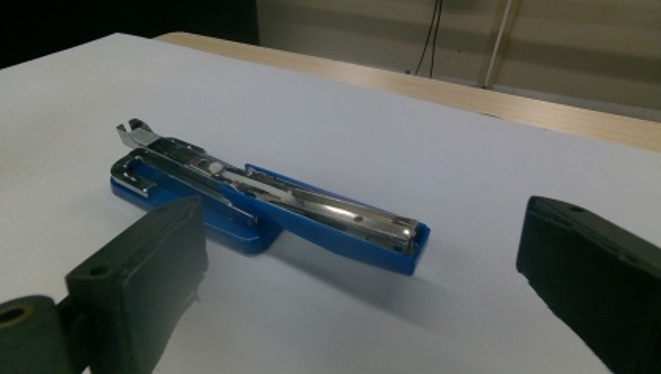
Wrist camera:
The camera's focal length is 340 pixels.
Guess how far the stapler near (265, 203) is from the lens. Round it.
Answer: I'd say 7 inches.
How far from the spot at (625, 19) is the stapler near (265, 203)? Round it.
Answer: Just about 55 inches.
Judge whether the spot at (625, 19) lies more than 90 inches away from the camera. True or false?
Answer: False.
Which one is less deep in the scene, the spot at (524, 183) or the spot at (279, 245)?
Answer: That would be the spot at (279, 245).
